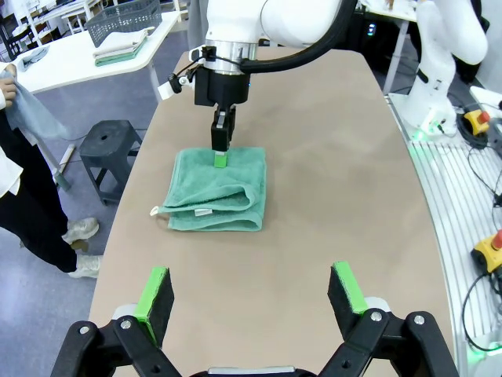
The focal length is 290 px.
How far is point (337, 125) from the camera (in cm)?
61.5
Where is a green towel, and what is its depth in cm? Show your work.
Location: (229, 195)
Edge pixels: (169, 189), (265, 189)
Size in pixels = 265 − 169 = 96 px
Actual size ≈ 18.0 cm
Distance from the camera = focal length × actual size / size in pixels = 290 × 18.0 / 96 = 54.4 cm
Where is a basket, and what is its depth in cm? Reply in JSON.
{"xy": [133, 16], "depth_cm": 91.0}
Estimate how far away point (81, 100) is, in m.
2.321
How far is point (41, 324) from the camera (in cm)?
117.3
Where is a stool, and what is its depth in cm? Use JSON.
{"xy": [105, 148], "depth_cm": 129.9}
